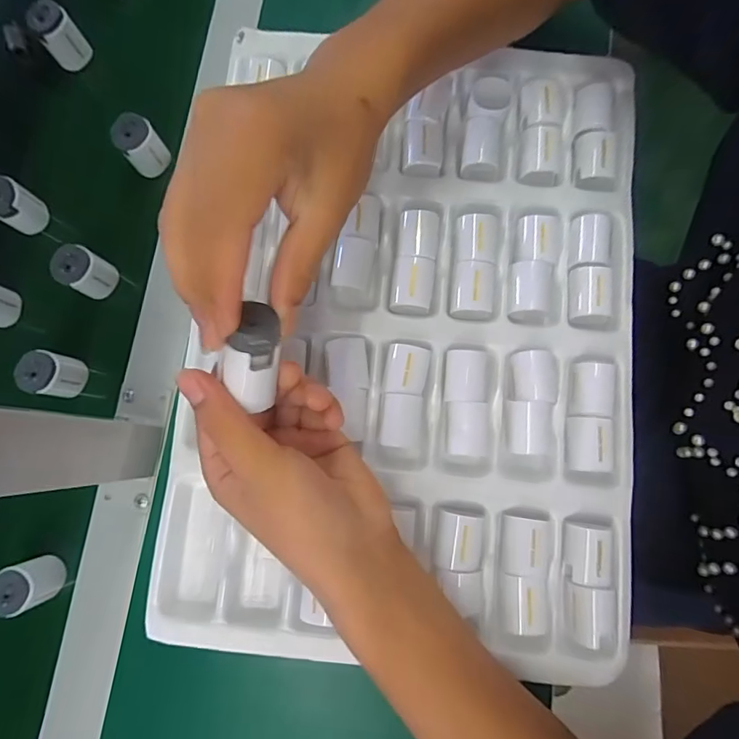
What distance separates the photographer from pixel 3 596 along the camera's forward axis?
308 mm

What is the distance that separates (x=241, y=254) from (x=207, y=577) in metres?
0.247

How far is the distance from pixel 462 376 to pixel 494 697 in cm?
18.5

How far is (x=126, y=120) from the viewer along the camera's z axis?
35.5 centimetres

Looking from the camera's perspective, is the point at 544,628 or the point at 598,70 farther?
the point at 598,70

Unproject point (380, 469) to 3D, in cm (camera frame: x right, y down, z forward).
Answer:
(0.8, 6.9, 32.8)

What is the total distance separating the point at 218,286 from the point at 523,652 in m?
0.291

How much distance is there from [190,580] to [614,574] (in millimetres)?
284

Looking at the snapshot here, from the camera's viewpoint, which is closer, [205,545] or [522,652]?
[522,652]

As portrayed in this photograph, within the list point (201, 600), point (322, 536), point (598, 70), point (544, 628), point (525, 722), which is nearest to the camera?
point (322, 536)

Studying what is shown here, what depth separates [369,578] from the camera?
235 mm

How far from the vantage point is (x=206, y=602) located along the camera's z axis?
330 mm

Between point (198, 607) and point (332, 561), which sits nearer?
point (332, 561)

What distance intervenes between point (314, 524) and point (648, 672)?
1166 millimetres

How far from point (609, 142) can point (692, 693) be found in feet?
3.844

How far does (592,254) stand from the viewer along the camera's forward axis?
0.334 m

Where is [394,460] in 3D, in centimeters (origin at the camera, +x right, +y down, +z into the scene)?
(1.7, 6.3, 33.1)

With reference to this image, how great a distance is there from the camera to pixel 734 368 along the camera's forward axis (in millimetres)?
282

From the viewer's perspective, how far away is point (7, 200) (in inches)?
13.89

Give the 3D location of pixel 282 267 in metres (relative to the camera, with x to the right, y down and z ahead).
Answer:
(-0.042, -0.049, 0.227)

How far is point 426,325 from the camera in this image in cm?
34.3

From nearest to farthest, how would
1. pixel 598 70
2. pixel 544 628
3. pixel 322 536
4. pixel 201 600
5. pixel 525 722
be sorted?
pixel 322 536, pixel 525 722, pixel 544 628, pixel 201 600, pixel 598 70

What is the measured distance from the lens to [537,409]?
0.314 meters
